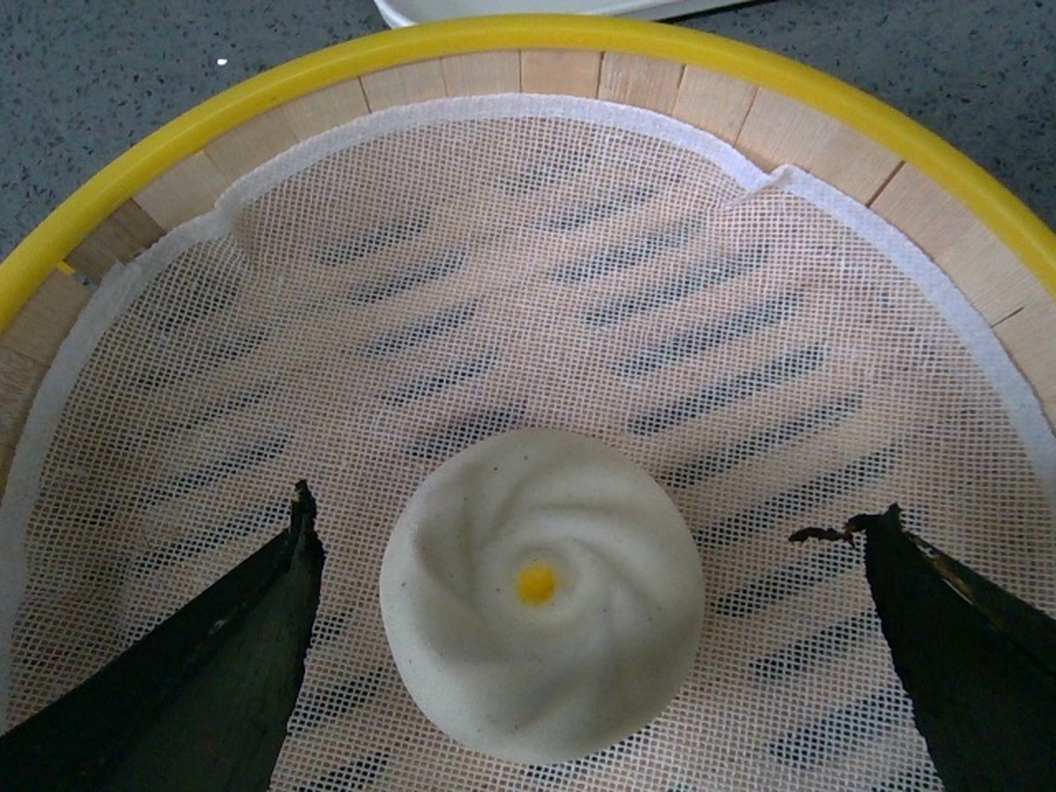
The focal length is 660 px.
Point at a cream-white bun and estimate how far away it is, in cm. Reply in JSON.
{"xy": [545, 584], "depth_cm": 9.6}
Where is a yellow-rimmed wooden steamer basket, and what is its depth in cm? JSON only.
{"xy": [753, 396], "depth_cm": 14.3}
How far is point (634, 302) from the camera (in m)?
0.150
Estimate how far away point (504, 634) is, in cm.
9.6
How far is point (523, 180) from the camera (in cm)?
15.5
